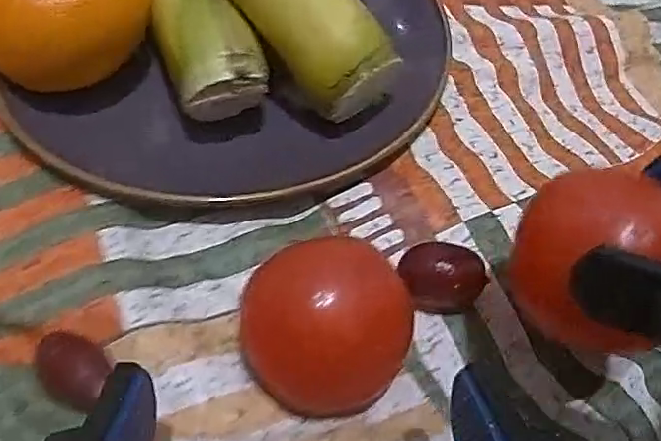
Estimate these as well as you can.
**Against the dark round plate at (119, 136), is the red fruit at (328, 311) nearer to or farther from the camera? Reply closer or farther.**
closer

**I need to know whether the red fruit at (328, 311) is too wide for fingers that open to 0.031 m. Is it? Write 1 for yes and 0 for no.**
1

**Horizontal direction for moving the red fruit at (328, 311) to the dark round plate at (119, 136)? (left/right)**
left

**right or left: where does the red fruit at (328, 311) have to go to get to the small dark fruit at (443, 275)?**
right

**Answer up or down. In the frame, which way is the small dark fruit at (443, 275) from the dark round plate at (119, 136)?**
down

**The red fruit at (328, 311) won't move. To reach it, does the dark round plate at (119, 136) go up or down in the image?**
down

